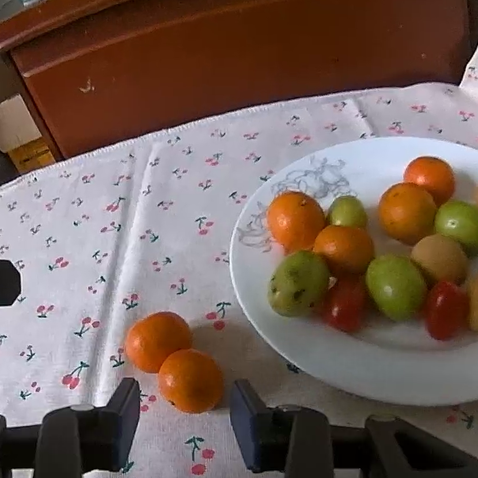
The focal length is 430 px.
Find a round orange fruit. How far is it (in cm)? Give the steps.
Pixel: (162, 333)
Edges: (130, 360), (183, 319)
Apparent span = sqrt((183 - 130)**2 + (360 - 319)**2) = 67 px
Physical span ~ 3.3 cm
Distance = focal length * physical span / apparent span = 430 * 3.3 / 67 = 21.2 cm
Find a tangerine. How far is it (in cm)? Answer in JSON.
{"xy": [293, 213], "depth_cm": 22.4}
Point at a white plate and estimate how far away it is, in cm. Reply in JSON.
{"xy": [389, 362], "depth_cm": 17.0}
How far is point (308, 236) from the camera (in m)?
0.224
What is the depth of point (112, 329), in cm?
25.1
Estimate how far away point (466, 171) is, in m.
0.233
